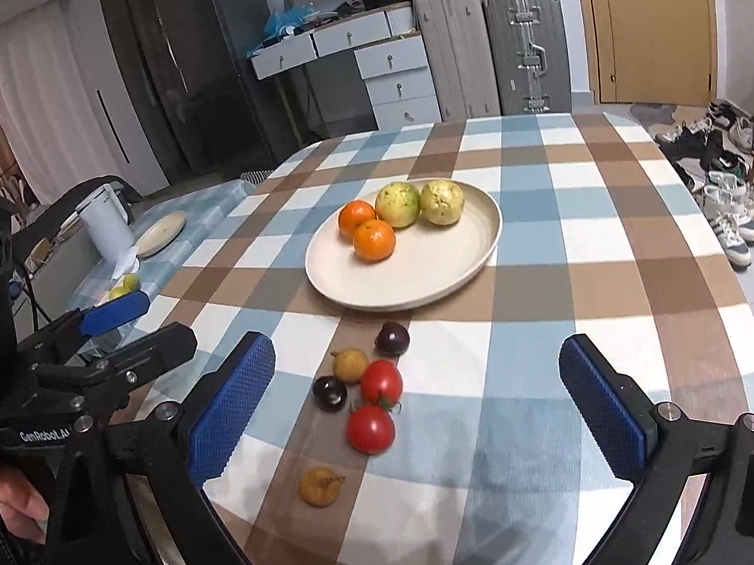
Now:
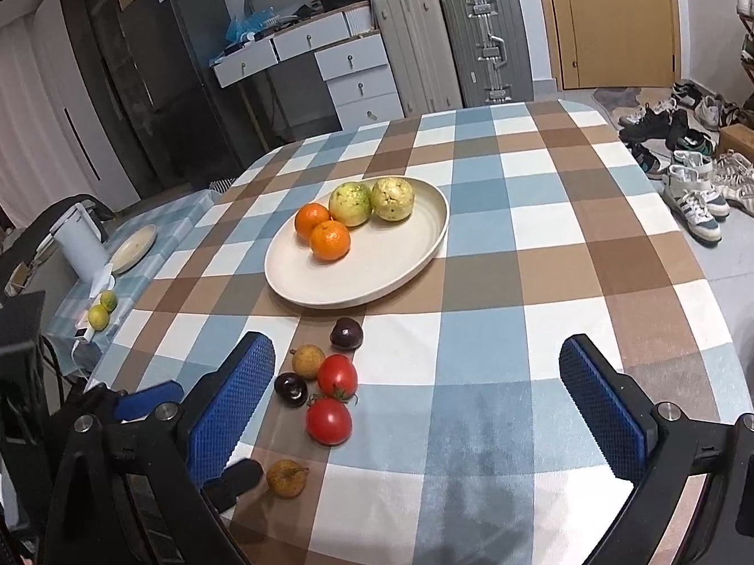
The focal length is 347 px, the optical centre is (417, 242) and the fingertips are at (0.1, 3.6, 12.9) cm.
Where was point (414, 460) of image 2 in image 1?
[458, 473]
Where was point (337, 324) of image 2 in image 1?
[383, 328]
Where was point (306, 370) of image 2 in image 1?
[349, 374]
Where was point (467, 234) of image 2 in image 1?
[517, 243]
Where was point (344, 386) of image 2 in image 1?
[389, 393]
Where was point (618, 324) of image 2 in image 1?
[665, 344]
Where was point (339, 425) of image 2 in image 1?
[380, 434]
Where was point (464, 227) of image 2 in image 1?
[515, 236]
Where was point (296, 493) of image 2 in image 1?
[330, 501]
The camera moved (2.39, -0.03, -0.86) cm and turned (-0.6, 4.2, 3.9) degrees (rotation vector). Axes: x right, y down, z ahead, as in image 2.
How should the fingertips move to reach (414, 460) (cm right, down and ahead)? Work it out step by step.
Match in image 1: (458, 473)
Lens distortion: too large to triangulate
Depth ≈ 19.1 cm
Right of the camera ≈ -0.2 cm
Down from the camera ≈ 14.0 cm
From the fingertips = (right, down, depth) − fingertips = (-0.2, 14.0, 19.1) − (0.1, 3.6, 12.9) = (-0.3, 10.4, 6.2) cm
Between the fingers? no
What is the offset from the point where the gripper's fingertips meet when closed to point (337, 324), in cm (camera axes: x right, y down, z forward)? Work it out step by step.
Match in image 1: (383, 328)
Lens distortion: too large to triangulate
Depth ≈ 27.2 cm
Right of the camera ≈ -6.5 cm
Down from the camera ≈ 6.7 cm
From the fingertips = (right, down, depth) − fingertips = (-6.5, 6.7, 27.2) − (0.1, 3.6, 12.9) = (-6.6, 3.1, 14.3) cm
Between the fingers? no
